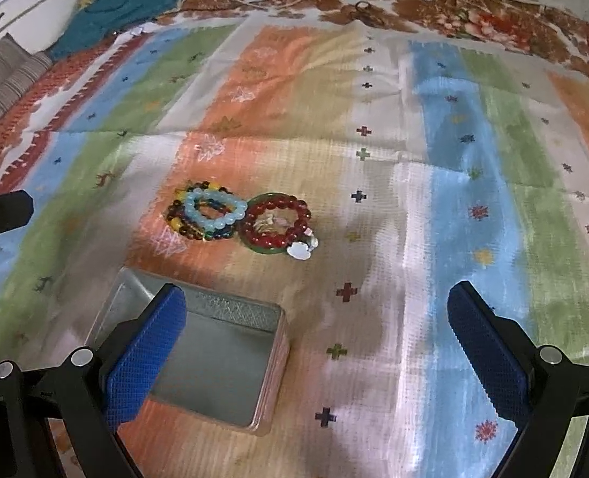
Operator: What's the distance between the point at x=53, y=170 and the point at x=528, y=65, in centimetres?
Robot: 96
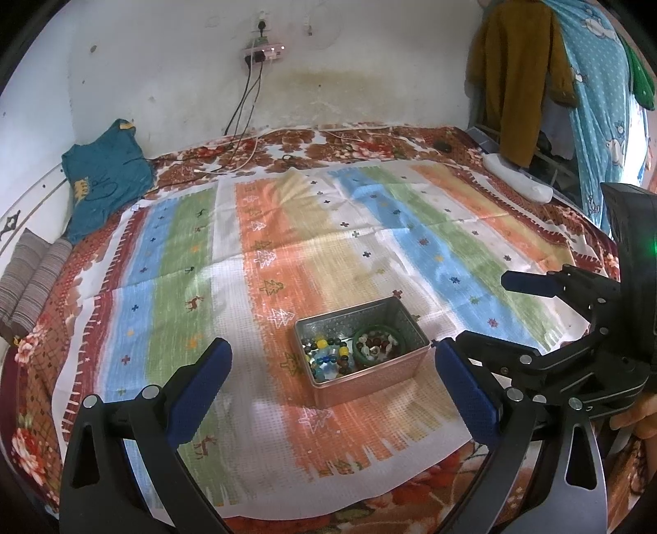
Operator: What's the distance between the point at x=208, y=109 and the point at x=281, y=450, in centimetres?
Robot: 120
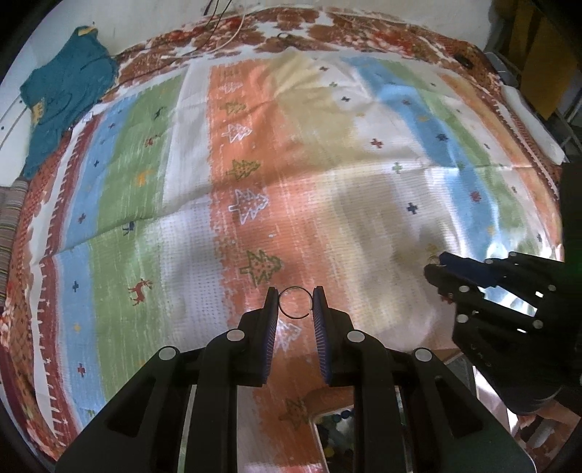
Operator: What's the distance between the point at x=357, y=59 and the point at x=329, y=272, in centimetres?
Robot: 54
